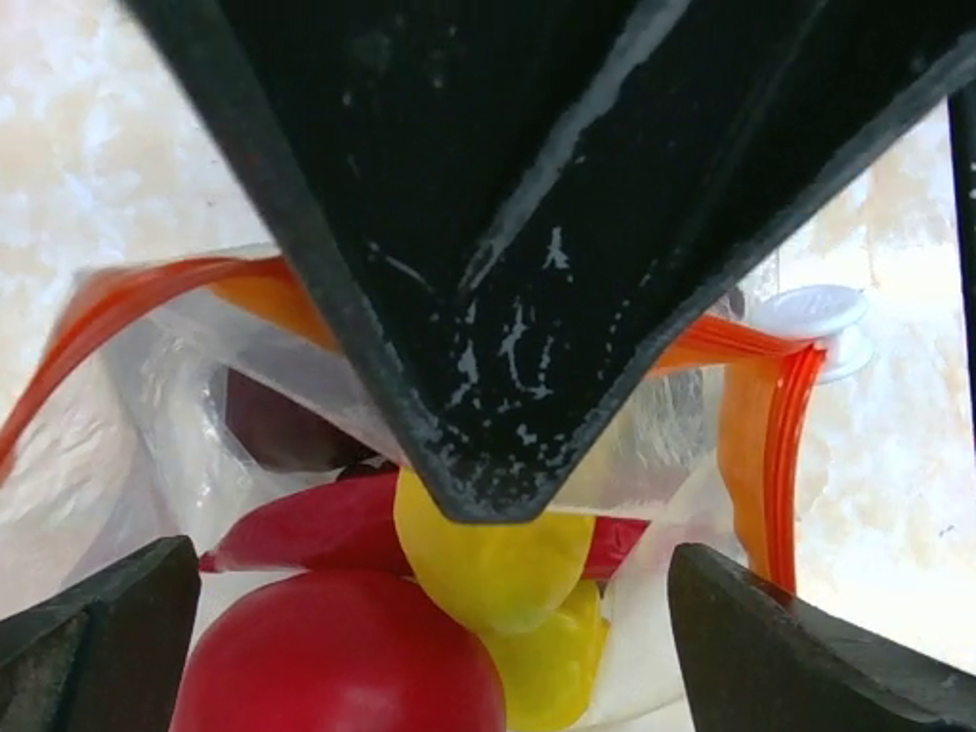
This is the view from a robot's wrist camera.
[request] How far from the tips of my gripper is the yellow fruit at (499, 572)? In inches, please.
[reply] 1.1 inches
